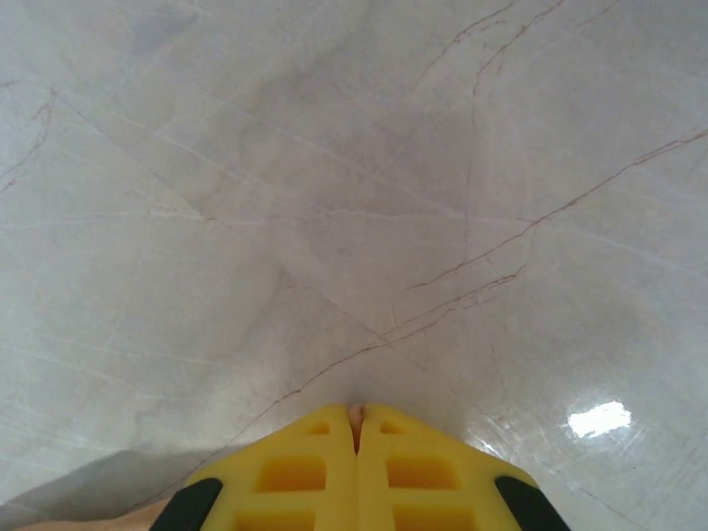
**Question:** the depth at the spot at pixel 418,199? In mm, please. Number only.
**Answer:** 83

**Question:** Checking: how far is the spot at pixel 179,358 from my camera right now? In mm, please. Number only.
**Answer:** 97

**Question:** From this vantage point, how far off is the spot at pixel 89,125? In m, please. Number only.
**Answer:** 0.088

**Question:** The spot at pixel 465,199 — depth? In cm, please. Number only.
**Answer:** 8.2

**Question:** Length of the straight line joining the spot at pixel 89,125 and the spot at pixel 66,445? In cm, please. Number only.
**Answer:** 7.6

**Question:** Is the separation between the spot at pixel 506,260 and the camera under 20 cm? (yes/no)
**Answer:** yes

